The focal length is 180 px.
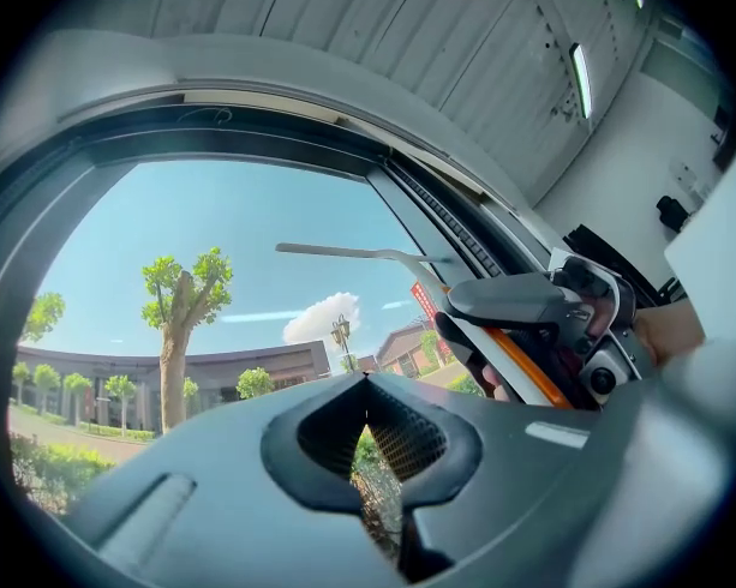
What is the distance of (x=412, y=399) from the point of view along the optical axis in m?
0.075

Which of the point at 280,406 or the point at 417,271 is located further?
the point at 417,271

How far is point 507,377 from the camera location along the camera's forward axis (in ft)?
0.287

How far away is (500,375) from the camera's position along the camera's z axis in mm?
93

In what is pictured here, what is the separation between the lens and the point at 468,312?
0.312 feet

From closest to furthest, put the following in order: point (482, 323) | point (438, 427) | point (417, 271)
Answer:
point (438, 427), point (482, 323), point (417, 271)

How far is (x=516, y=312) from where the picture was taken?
0.282 feet

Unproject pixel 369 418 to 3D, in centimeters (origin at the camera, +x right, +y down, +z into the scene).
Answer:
(0.1, 7.7, 10.0)

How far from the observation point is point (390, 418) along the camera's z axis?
0.082 metres

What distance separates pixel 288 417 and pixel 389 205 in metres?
0.392

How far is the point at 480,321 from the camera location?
0.094m

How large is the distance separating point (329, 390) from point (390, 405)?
0.101 feet

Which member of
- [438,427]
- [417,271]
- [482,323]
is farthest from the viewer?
[417,271]

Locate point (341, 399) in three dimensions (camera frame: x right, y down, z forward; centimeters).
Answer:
(-1.3, 5.1, 8.1)

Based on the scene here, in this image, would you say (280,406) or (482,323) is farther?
(482,323)

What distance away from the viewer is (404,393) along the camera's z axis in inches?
3.15

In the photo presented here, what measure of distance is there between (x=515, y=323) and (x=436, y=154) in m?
0.524

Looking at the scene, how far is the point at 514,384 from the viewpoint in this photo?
8.4cm

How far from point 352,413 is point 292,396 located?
0.115 feet

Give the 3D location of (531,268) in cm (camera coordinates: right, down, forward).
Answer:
(22.1, -3.3, 19.5)

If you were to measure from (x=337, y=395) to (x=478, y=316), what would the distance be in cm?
8.5

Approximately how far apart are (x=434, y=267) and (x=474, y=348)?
0.192 m
